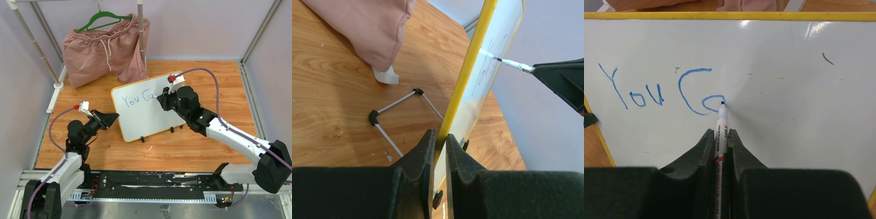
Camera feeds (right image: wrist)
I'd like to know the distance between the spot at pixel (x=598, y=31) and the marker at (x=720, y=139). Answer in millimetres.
165
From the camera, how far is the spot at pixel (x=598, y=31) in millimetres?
186
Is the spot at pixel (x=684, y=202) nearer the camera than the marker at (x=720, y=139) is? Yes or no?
yes
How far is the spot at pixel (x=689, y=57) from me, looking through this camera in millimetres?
178
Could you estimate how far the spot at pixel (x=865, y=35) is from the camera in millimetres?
137
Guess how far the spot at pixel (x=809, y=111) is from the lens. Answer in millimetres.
176
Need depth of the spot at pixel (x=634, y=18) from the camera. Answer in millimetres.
172
